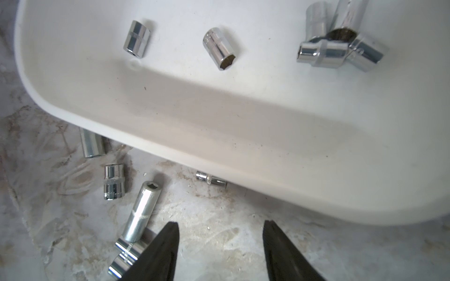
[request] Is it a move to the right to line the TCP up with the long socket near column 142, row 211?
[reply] no
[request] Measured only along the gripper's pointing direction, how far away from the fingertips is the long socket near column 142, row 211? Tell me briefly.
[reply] 3.4 cm or so.
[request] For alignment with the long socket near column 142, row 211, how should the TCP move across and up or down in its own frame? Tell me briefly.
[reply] It's 7.0 cm left and 2.6 cm down.
